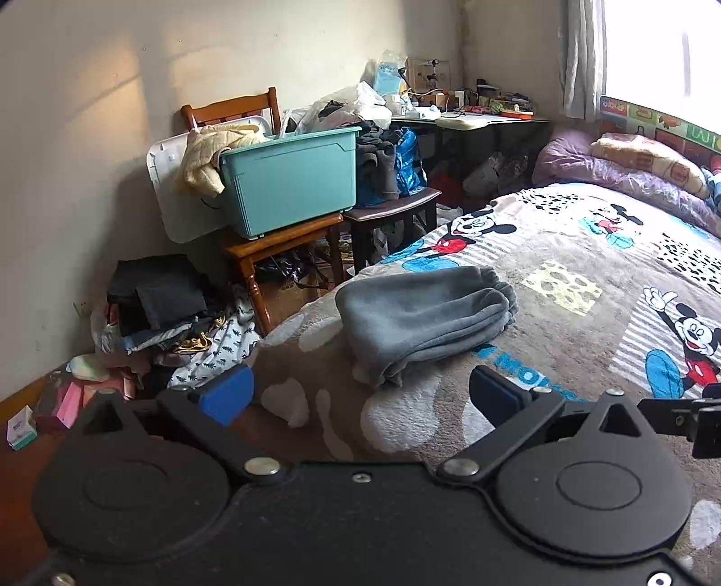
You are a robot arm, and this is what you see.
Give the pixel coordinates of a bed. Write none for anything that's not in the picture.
(563, 252)

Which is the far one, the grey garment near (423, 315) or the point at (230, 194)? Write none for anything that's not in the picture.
The point at (230, 194).

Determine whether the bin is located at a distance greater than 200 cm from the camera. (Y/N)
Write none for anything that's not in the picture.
N.

